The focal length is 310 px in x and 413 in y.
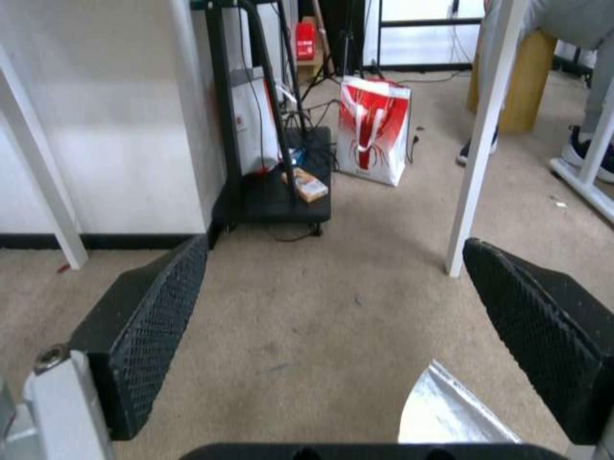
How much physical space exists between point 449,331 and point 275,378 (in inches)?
17.97

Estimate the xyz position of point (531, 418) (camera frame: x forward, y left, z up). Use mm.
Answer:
(636, -461, -288)

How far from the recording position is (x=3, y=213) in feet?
3.419

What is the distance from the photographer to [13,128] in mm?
810

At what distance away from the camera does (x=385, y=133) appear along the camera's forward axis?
1.238 metres

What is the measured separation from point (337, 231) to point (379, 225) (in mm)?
159

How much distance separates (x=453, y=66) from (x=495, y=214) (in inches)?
74.22

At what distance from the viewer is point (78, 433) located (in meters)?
0.054

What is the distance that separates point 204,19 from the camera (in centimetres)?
99.2

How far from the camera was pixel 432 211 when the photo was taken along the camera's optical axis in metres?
1.189

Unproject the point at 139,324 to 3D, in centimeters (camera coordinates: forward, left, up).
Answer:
(7.1, 3.9, -1.6)

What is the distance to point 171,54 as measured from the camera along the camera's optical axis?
0.811 m

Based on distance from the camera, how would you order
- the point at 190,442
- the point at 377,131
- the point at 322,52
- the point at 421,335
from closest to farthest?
the point at 190,442
the point at 421,335
the point at 377,131
the point at 322,52

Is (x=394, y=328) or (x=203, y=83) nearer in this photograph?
(x=394, y=328)

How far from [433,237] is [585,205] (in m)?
0.658

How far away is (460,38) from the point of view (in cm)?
254.2

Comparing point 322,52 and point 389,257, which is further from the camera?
point 322,52

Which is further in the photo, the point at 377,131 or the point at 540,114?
the point at 540,114

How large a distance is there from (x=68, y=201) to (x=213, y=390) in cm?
72.9

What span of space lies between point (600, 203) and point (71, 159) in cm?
183.4

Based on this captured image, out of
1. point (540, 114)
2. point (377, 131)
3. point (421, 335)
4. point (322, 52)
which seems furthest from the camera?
point (322, 52)

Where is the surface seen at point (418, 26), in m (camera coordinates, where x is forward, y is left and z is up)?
(2.341, -0.841, 1.188)

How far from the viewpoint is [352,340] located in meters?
0.798
